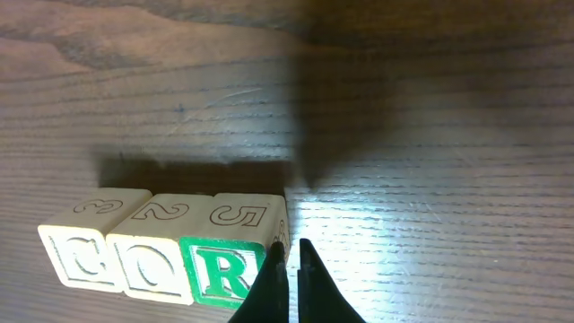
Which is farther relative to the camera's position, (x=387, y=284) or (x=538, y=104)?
(x=387, y=284)

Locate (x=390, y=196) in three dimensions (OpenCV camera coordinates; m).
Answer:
(0.039, 0.013, 0.106)

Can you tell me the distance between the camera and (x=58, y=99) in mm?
121

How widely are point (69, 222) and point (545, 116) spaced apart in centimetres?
16.4

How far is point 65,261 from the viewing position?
0.112 metres

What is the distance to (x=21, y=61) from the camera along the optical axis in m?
0.118

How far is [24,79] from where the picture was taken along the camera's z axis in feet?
0.397

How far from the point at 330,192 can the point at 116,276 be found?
3.42 inches

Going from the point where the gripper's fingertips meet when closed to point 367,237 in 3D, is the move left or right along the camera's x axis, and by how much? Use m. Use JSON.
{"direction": "right", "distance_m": 0.033}

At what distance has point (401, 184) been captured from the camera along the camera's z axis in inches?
4.08

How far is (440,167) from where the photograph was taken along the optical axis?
0.098m

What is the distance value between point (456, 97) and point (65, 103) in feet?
0.488

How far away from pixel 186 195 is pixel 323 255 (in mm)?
63

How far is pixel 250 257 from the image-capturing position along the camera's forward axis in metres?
0.092

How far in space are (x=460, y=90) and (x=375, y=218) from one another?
0.053m

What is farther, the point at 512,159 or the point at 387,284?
the point at 387,284

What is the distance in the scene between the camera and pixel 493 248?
0.345 ft

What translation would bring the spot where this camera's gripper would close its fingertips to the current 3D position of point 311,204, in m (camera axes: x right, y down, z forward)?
(0.011, -0.018, 0.019)

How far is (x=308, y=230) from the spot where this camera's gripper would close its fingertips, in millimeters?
27

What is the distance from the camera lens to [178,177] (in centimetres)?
12.3

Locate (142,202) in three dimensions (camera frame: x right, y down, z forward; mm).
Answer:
(-59, 18, 121)

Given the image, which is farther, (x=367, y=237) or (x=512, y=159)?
(x=367, y=237)

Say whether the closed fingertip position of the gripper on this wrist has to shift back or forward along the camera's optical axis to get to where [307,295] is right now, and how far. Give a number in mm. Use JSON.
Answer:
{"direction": "back", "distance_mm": 27}

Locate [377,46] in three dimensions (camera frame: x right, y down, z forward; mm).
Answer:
(29, -35, 89)
